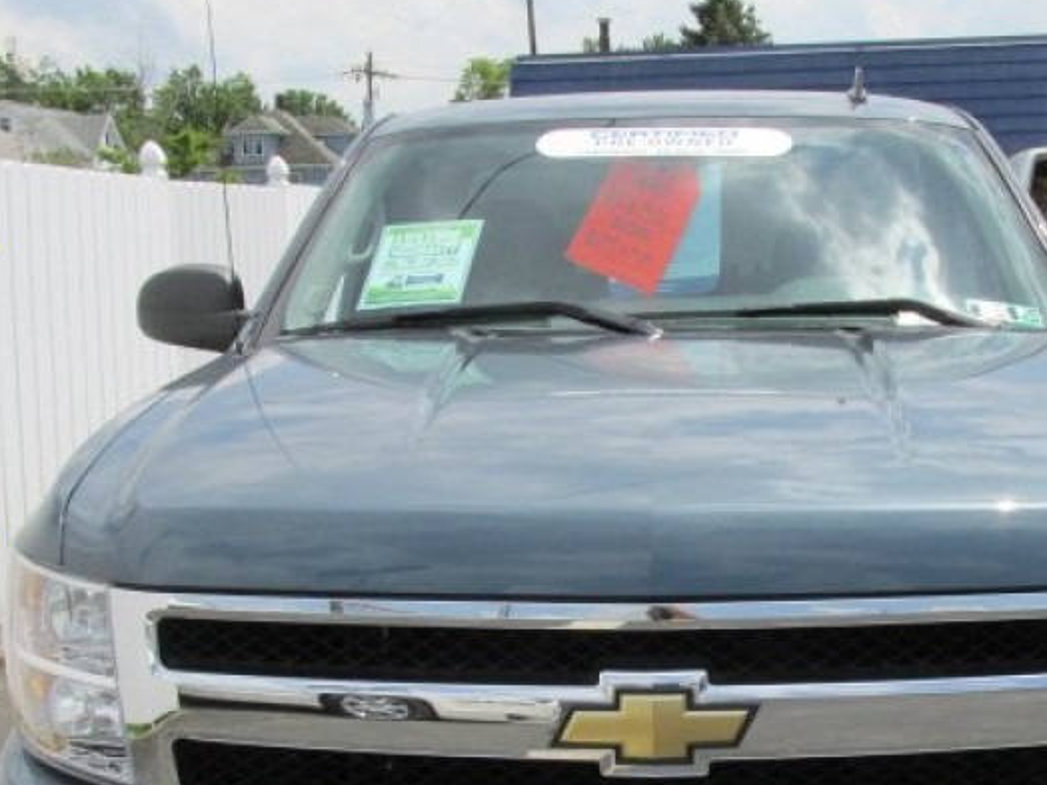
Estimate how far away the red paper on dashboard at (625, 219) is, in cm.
338.3
